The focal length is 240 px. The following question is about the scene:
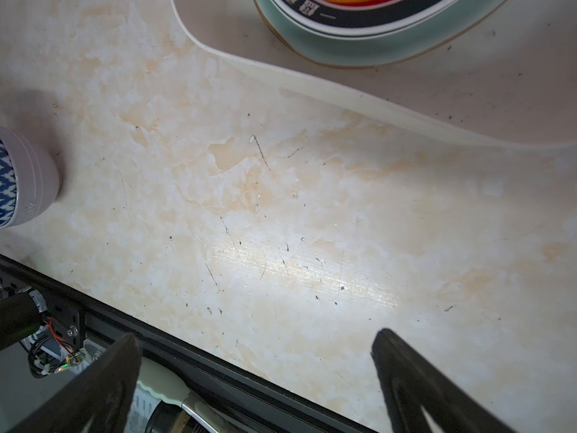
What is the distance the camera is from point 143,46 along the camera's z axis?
0.779 ft

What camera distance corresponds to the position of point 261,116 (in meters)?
0.222

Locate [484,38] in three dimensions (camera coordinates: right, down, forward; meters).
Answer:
(0.132, -0.114, 0.179)

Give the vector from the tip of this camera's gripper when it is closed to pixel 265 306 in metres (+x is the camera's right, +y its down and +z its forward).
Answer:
(-0.012, 0.041, 0.160)

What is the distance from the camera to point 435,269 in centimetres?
21.3

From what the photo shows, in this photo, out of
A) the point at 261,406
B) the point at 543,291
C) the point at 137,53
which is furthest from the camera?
the point at 261,406

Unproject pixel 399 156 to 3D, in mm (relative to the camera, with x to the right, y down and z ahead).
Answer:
(86, -45, 204)

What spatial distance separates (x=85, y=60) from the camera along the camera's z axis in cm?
25.7

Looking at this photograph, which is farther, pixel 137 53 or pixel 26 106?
pixel 26 106

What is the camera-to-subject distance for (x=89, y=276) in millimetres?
315

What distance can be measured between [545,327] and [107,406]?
275 mm

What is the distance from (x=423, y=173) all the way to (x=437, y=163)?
1.1 centimetres

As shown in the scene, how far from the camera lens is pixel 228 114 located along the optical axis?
22.9cm

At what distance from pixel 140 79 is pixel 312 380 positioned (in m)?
0.350

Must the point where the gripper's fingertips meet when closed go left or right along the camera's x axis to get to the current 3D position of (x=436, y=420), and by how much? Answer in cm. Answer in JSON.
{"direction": "right", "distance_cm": 5.2}

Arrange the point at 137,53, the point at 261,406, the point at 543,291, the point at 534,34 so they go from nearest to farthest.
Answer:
the point at 534,34 → the point at 543,291 → the point at 137,53 → the point at 261,406

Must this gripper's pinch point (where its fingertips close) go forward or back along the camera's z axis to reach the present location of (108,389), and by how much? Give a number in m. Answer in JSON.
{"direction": "back", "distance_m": 0.024}

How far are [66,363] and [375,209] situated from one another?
1.533ft

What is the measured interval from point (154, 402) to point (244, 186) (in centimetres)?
27.0

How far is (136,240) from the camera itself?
284 mm

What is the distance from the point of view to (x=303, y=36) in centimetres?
17.3

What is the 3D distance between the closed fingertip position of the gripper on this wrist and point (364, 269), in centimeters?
15.2

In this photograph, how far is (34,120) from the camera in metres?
0.294

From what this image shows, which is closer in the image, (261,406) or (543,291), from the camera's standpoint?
(543,291)

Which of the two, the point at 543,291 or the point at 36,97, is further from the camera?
the point at 36,97

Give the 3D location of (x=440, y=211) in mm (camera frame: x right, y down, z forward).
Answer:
(116, -4, 205)

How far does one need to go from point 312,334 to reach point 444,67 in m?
0.235
